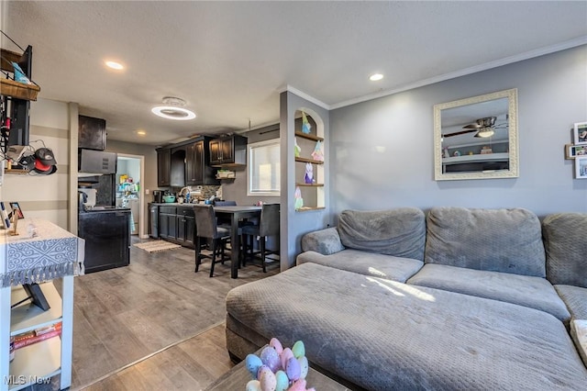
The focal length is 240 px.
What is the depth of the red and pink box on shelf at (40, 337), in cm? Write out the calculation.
Edge pixels: (12, 343), (61, 328)
Real size ≈ 34.3 cm
Apparent size = √((61 − 12)² + (343 − 328)²) = 51 px
Depth = focal length × real size ÷ apparent size = 240 × 34.3 ÷ 51 = 161.4 cm
